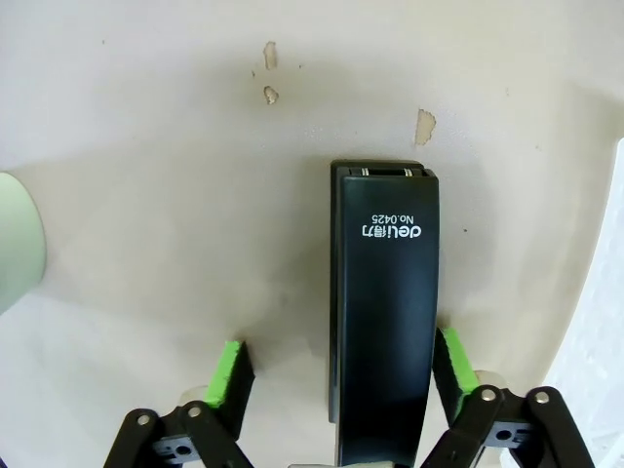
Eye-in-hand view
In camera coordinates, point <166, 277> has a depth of 6 inches.
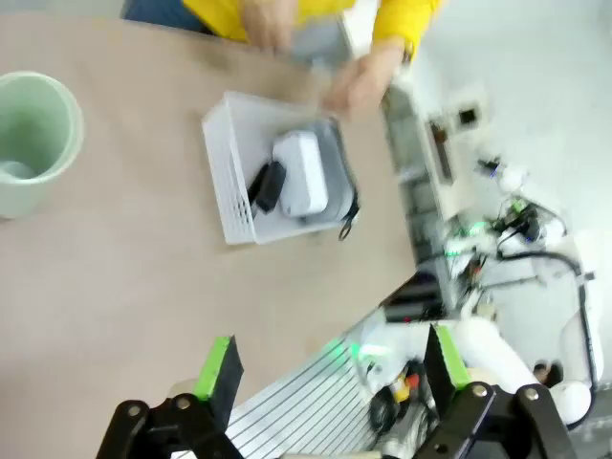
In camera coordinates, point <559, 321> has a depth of 117 inches.
